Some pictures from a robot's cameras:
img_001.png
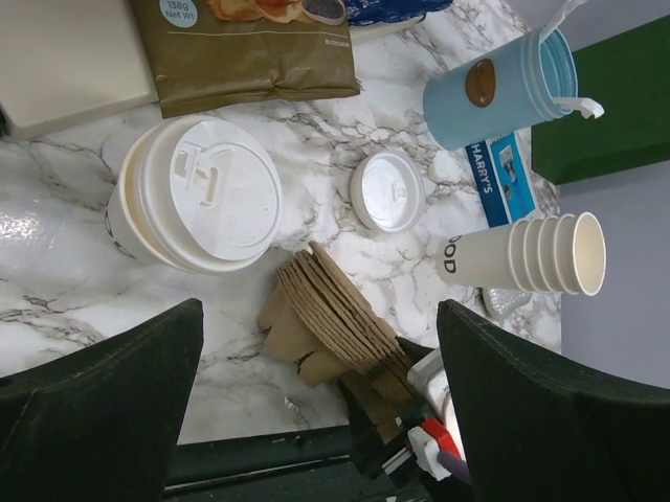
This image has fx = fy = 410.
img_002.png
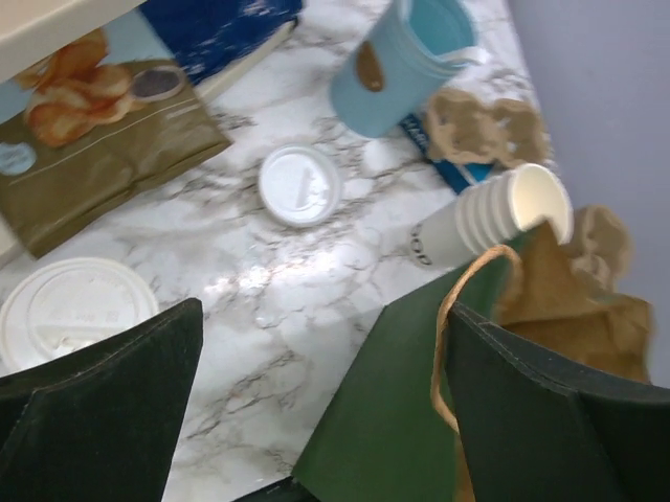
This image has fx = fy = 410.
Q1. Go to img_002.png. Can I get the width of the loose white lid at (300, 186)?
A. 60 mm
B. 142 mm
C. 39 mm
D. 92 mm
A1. D

